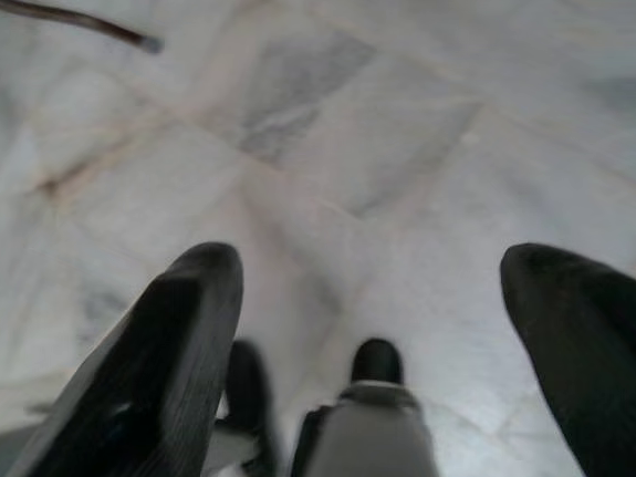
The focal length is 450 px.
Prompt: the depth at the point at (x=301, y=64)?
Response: 29.4 inches

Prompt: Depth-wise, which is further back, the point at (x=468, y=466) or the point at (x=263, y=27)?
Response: the point at (x=263, y=27)

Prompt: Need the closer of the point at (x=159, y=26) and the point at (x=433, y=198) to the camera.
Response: the point at (x=433, y=198)

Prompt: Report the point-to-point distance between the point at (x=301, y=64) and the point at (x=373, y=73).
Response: 4.9 inches

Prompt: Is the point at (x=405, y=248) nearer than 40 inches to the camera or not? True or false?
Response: true

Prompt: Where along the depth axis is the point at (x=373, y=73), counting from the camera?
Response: 28.3 inches

